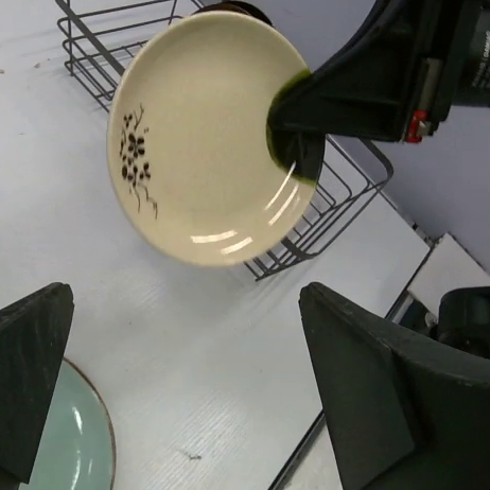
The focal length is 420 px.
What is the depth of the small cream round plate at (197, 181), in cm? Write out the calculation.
Physical span ≈ 14.9 cm
Edges: (202, 13), (215, 265)
Span in the image = sqrt((215 - 202)^2 + (265 - 13)^2) = 252 px
Distance from the camera = focal length * physical span / span in the image = 420 * 14.9 / 252 = 24.8 cm
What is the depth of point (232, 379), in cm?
43.2
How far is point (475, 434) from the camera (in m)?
0.057
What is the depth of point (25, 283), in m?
0.390
